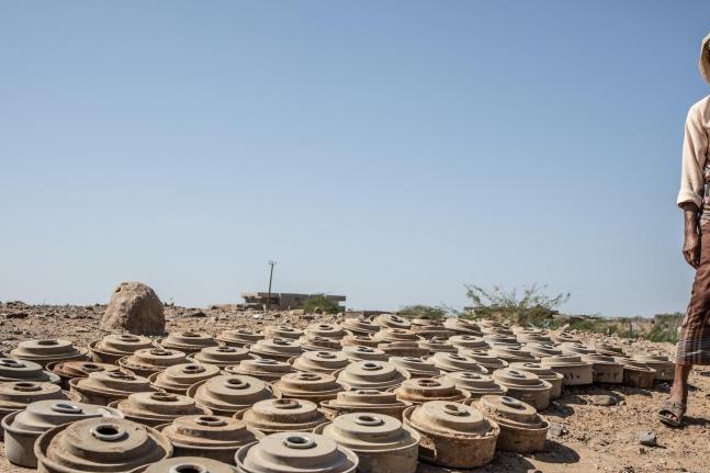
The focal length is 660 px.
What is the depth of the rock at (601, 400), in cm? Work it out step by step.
Opposite edges: (589, 399), (617, 401)
Actual span ≈ 24.3 cm
Span in the image = √((617 - 589)² + (401 - 399)²) = 28 px
Depth = focal length · actual span / span in the image = 660 · 24.3 / 28 = 572.8 cm
